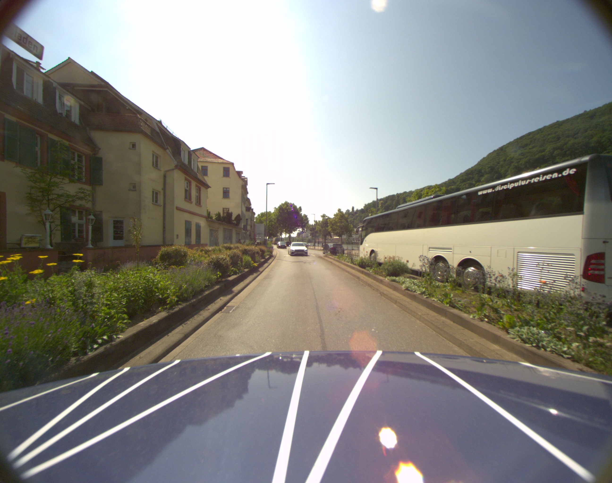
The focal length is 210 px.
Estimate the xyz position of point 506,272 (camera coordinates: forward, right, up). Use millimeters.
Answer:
(5653, 5228, -765)

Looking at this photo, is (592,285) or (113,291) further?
(592,285)

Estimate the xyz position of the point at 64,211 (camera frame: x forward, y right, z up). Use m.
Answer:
(10.03, -11.31, 1.51)

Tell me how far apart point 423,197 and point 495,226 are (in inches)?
519

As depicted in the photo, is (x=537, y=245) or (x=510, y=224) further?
(x=510, y=224)

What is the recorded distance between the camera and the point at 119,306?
3.06m

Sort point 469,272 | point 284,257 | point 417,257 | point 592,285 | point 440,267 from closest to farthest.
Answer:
point 592,285 → point 469,272 → point 440,267 → point 417,257 → point 284,257

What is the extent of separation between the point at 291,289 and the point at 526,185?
6979mm

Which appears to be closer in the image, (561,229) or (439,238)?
(561,229)

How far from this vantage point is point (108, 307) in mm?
2886

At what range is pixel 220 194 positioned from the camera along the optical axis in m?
36.0

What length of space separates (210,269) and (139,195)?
11070 mm

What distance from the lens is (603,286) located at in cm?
396

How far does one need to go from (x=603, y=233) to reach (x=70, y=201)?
19865mm

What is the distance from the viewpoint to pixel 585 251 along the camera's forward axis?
4.18 m

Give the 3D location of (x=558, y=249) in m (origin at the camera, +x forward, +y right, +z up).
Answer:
(4.59, 5.36, -0.13)

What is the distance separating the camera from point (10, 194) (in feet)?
29.7

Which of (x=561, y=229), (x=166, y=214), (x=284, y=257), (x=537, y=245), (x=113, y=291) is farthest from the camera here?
(x=284, y=257)

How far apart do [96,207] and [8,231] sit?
14.0ft

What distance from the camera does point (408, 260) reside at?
10.0 meters

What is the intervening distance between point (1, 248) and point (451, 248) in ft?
57.6

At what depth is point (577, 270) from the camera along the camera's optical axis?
428 cm

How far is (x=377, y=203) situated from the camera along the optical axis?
71.2ft
